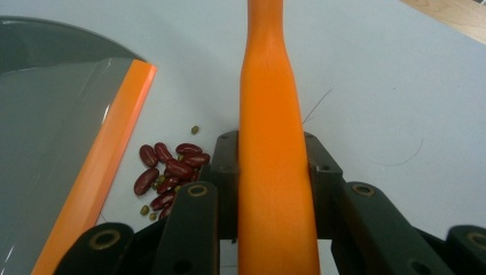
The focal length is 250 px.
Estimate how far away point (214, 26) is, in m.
0.21
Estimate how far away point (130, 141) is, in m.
0.16
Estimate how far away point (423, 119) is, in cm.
17.3
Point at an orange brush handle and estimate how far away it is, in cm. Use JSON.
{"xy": [277, 236], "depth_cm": 6.9}
